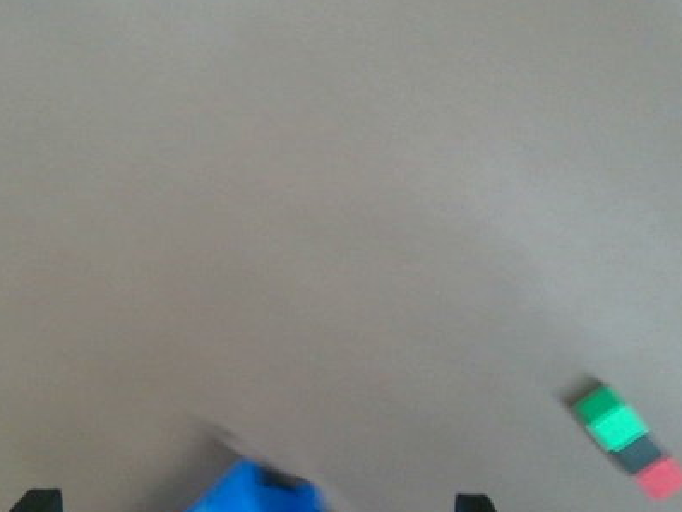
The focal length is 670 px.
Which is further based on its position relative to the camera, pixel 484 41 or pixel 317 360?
pixel 317 360

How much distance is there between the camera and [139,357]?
1.853ft

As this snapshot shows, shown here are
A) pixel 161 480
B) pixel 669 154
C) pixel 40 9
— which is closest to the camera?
pixel 40 9

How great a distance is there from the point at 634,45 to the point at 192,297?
39.3cm

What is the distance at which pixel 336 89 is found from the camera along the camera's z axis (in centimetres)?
50.9

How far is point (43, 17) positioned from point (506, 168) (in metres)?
0.37

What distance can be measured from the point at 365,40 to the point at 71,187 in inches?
10.15

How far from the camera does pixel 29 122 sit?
1.667ft

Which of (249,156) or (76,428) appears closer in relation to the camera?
(249,156)

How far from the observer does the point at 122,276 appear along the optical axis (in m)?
0.54

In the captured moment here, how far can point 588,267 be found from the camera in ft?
1.83

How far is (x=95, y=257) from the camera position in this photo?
21.23 inches

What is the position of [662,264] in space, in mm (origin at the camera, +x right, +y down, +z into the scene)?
(264, 8, 562)

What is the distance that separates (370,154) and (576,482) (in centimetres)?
35.6

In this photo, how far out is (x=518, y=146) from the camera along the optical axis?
527mm

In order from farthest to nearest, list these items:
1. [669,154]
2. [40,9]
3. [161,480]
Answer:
[161,480], [669,154], [40,9]

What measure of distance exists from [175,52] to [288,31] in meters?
0.09

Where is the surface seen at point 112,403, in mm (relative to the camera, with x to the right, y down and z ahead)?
(-204, 131, 576)

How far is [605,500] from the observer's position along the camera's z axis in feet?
2.03

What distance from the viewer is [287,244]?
0.54 metres

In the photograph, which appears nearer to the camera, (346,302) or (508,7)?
(508,7)

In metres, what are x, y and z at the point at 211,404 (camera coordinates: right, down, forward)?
(-0.115, 0.132, 0.579)

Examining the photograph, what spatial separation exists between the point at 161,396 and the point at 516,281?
12.62 inches
